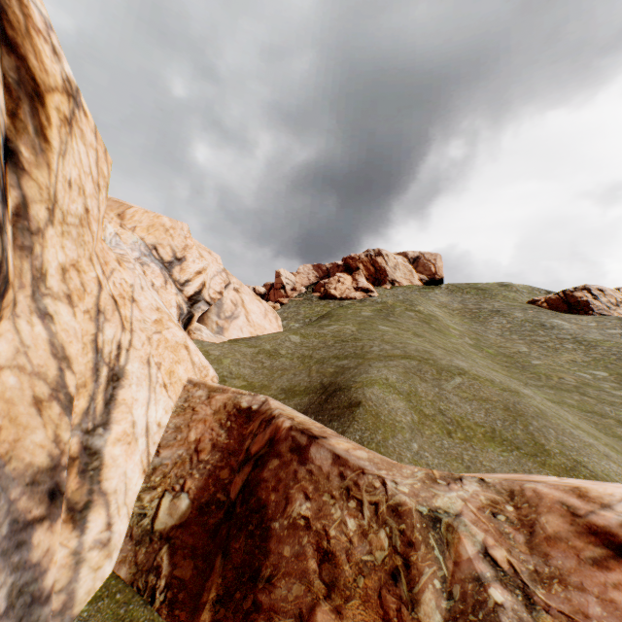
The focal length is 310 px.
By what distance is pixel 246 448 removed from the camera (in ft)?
23.9

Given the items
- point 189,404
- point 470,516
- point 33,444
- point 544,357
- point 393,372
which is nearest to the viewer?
point 33,444

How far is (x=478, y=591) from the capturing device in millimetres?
3656

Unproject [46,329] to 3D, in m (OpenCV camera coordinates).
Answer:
(-3.90, 0.28, 4.58)

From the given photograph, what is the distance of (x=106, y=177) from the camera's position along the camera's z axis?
779 cm

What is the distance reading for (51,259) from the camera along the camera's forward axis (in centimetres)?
497

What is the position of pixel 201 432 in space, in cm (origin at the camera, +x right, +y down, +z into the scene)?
(-295, 329, 839)

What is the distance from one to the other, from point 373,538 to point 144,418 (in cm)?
618

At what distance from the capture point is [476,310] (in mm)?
46812

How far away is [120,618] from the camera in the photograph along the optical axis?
480cm

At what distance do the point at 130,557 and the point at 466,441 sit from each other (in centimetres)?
781

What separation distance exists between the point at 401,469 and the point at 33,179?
24.2 feet

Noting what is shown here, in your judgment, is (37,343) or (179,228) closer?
(37,343)

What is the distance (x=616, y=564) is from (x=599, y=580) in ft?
0.99

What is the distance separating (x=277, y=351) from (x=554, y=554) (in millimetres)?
13938

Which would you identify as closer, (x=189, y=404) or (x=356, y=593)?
(x=356, y=593)

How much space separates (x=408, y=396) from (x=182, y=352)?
7.79 metres

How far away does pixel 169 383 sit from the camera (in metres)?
9.55

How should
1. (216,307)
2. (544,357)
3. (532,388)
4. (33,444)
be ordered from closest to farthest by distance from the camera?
(33,444) < (532,388) < (216,307) < (544,357)

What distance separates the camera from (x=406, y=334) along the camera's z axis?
20516 millimetres

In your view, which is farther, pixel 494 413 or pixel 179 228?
pixel 179 228

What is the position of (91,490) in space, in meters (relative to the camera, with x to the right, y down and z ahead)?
(-4.13, 3.38, 5.86)

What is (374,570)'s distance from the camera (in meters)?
4.09
